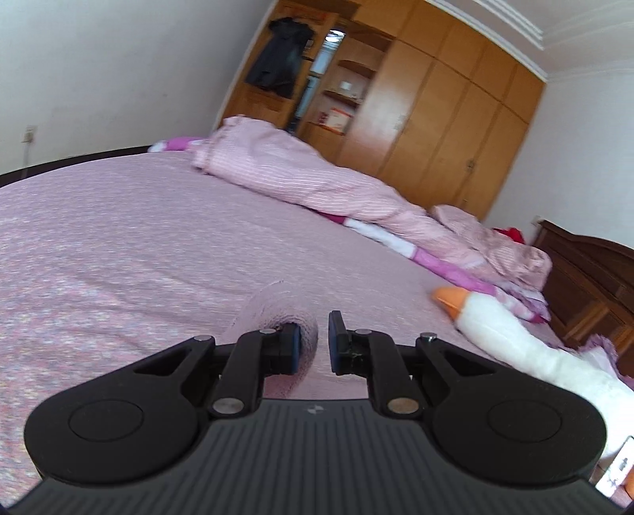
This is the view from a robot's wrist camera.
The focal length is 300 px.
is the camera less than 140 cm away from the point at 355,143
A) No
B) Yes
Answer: A) No
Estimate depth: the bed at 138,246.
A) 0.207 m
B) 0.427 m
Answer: B) 0.427 m
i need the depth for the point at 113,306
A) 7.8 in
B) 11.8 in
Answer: B) 11.8 in
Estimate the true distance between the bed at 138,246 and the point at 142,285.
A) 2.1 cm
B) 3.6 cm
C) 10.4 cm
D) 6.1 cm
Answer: C) 10.4 cm
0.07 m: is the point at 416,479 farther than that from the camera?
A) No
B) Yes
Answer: A) No
